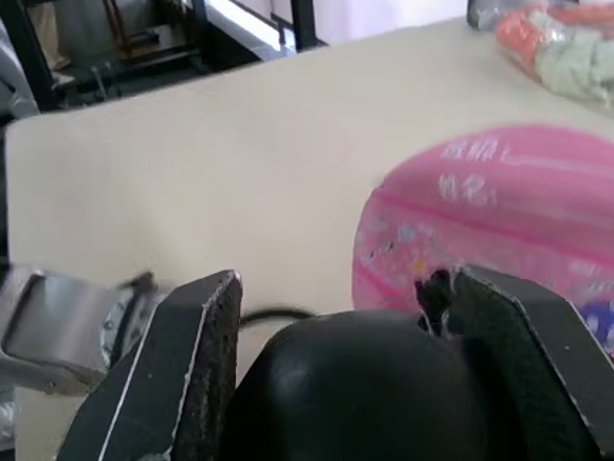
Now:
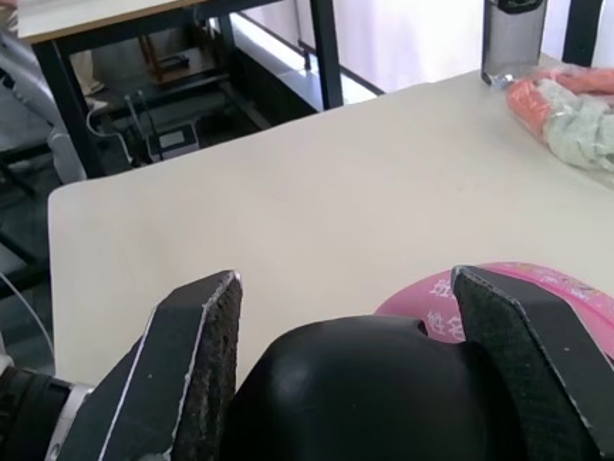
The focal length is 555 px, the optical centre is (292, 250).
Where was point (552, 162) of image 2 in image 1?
[543, 94]
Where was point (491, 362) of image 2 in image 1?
on the gripper
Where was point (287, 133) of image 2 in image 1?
[266, 71]
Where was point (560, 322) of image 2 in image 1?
on the gripper
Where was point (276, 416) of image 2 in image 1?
on the gripper
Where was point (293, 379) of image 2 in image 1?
on the gripper
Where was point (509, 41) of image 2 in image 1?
out of view
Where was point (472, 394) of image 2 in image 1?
on the gripper
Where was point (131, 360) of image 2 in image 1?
on the gripper
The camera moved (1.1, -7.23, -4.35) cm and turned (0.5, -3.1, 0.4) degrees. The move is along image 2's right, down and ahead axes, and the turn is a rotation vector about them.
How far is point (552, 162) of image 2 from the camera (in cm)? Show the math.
Same point in image 1: (543, 94)
Lens distortion: small
Corrected for the turn = (543, 94) rotated by (-0.5, 3.1, -0.4) degrees = (578, 93)
Shift in y = 93 - 162 = -69 px
Pixels from centre = 93 - 250 = -157 px
Depth = (focal length * move down - pixels from centre * move ahead) / shift = (555 * (-7.23) - (-157) * (-4.35)) / (-69) = (-4012.65 - 682.95) / (-69) = -4695.6 / (-69) = 68.1 cm
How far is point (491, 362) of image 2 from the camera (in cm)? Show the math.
Same point in image 1: it moves with the camera, so can't triangulate
Estimated depth: about 8.2 cm
